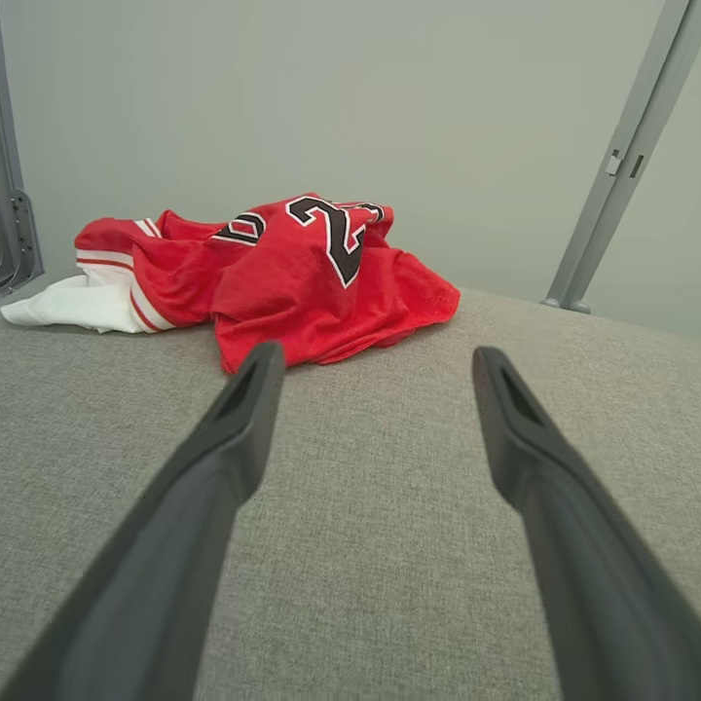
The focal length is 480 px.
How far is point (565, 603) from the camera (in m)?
0.07
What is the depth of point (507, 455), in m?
0.09
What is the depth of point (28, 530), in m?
0.19
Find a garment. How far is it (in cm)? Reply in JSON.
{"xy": [291, 274], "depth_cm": 28.9}
